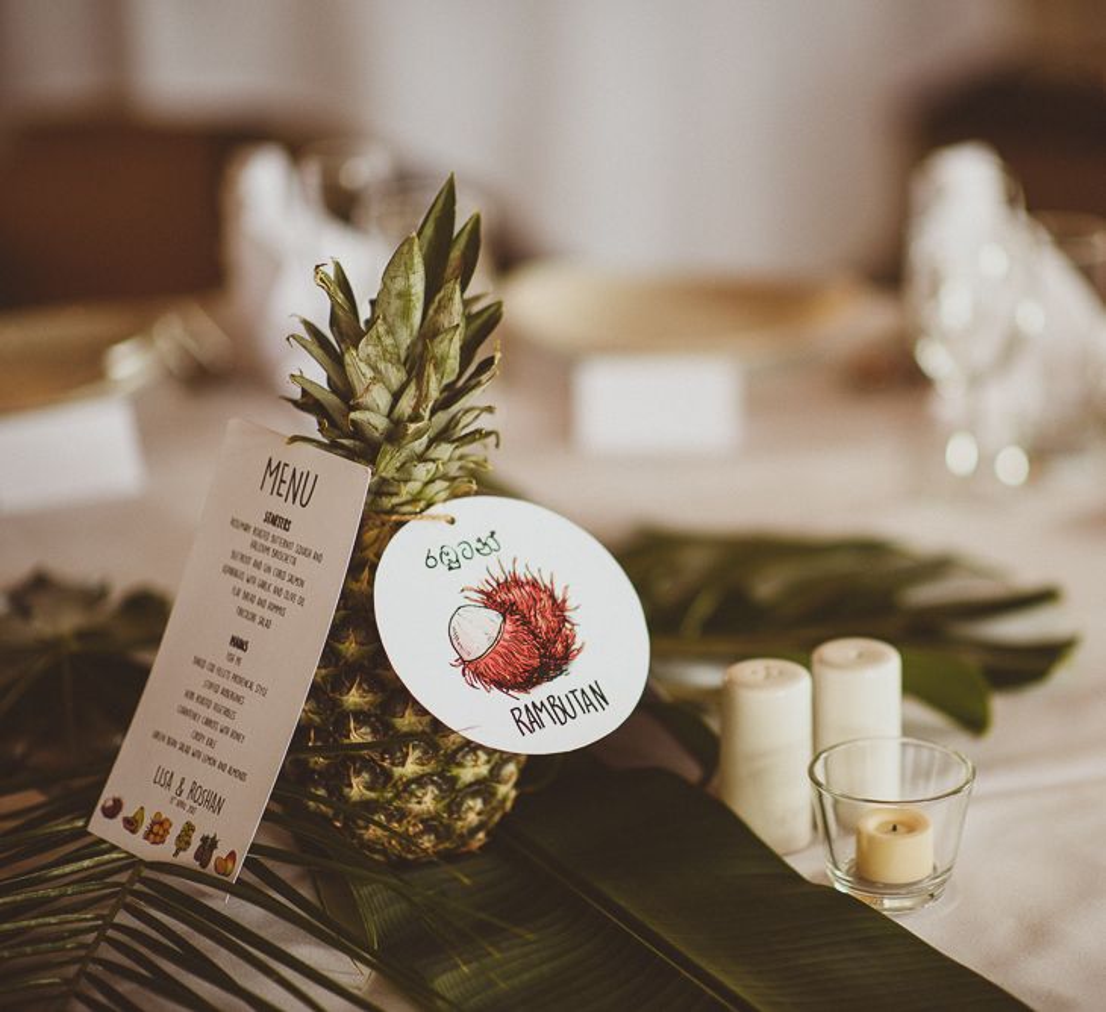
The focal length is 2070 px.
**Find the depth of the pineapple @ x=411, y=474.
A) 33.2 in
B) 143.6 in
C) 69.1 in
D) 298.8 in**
A

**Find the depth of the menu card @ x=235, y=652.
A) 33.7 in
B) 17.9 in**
A

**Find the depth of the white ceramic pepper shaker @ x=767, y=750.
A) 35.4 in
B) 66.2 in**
A

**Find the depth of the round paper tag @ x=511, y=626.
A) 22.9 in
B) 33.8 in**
B

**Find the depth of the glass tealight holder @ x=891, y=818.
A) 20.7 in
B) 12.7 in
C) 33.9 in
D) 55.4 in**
C

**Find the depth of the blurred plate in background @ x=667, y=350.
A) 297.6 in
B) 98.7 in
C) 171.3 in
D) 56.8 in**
D

